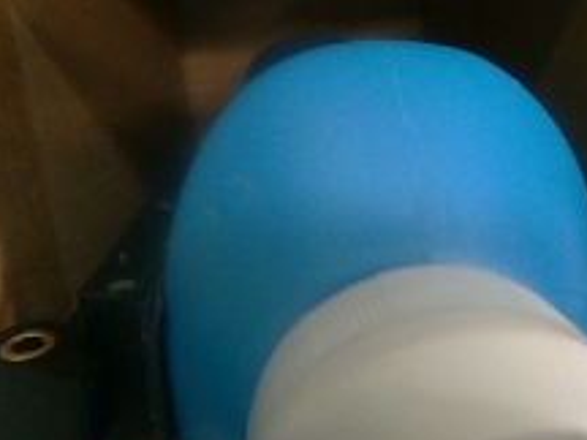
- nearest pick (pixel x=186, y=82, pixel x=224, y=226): pixel x=224, y=226
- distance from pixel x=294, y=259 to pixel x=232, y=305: 10mm
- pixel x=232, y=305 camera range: 72mm
